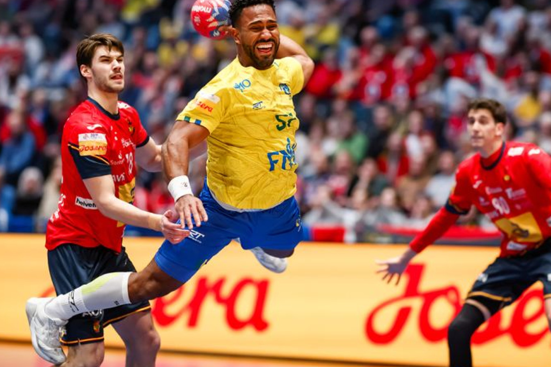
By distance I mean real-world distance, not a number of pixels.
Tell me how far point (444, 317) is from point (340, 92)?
1193 cm

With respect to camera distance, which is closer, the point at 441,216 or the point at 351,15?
the point at 441,216

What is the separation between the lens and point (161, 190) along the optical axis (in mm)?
34257

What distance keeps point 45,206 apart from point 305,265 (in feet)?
26.0

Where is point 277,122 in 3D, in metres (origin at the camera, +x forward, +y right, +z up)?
(15.60, 0.01, 0.39)

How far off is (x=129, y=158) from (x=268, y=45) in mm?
1155

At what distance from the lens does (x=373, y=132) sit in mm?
34868

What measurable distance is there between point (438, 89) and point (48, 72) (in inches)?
478

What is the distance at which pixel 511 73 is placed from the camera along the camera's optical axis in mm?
35047

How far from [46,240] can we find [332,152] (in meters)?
19.4

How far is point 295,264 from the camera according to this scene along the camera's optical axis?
90.5 ft

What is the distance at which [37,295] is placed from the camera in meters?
29.7

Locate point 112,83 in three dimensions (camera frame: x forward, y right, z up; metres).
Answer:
(15.35, -1.03, 0.63)

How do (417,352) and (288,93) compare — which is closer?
(288,93)

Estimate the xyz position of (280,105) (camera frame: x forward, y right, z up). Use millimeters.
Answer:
(15632, 29, 504)

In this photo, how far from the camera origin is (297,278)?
90.2ft

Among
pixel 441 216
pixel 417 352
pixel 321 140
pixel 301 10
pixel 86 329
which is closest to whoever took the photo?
pixel 86 329

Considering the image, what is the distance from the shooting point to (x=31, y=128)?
133ft

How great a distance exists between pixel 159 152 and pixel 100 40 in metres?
1.36

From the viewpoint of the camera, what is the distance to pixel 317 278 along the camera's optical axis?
27282 millimetres

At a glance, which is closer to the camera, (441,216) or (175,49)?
(441,216)

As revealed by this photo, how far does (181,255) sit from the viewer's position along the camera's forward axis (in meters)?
15.4

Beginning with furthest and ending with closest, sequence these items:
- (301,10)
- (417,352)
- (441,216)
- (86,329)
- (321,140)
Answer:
(301,10) > (321,140) > (417,352) > (441,216) > (86,329)
